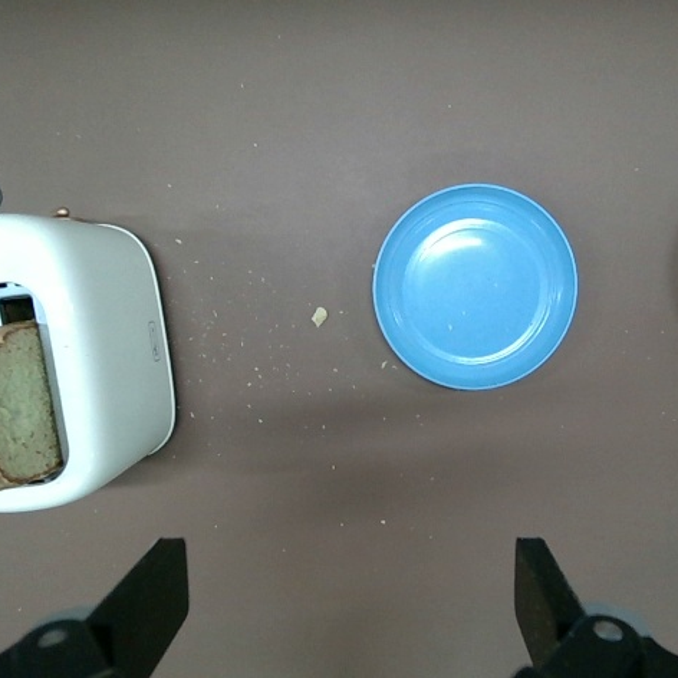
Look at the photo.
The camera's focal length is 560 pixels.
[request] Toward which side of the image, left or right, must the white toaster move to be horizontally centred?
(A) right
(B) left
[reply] A
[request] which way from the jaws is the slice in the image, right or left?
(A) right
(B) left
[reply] B
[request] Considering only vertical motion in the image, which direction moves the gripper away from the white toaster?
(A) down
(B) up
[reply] A
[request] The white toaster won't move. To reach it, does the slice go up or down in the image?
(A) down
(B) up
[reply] B
